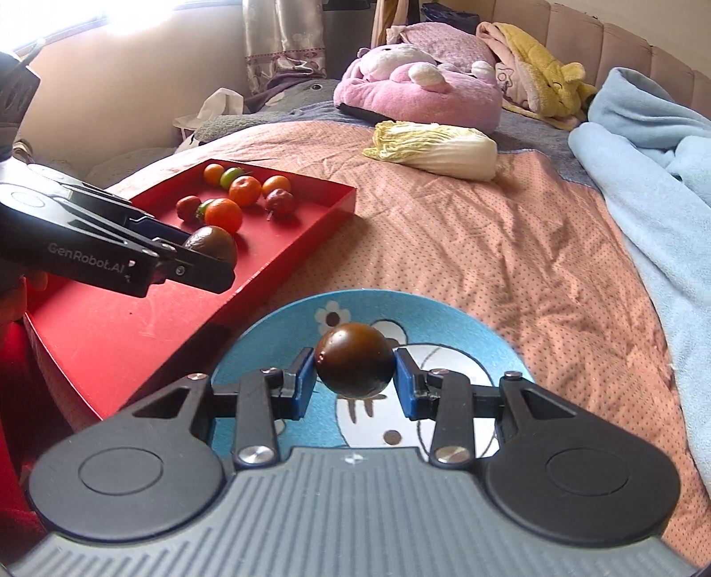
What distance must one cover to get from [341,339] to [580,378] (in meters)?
0.20

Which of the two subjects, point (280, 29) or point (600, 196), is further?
point (280, 29)

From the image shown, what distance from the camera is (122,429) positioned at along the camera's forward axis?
0.172ft

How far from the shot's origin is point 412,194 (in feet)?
1.30

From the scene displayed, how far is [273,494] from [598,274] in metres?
0.40

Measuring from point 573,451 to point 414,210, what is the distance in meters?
0.34

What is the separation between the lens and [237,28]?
1.22 metres

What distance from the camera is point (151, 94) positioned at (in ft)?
3.45

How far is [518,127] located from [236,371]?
0.94 meters

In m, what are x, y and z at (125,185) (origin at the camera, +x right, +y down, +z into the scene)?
(-0.382, -0.156, 0.441)

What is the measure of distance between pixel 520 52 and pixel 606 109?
499 mm

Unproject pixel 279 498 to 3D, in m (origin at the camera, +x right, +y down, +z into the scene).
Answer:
(-0.012, 0.034, 0.043)

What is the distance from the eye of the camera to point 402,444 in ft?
0.60

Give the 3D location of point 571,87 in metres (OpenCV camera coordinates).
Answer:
(0.737, -0.655, 0.813)

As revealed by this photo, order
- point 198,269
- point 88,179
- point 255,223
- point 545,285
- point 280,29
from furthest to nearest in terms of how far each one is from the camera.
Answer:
point 280,29, point 88,179, point 255,223, point 545,285, point 198,269

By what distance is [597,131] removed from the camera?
45.9 centimetres

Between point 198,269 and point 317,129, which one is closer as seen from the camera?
point 198,269

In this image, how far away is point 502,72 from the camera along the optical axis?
0.94 m

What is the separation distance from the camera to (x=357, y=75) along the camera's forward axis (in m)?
0.72

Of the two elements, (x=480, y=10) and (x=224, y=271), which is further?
(x=480, y=10)

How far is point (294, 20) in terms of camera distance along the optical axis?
1.21 m

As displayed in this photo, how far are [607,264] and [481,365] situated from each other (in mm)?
252

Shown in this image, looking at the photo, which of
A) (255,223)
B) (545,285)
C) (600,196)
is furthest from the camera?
(600,196)
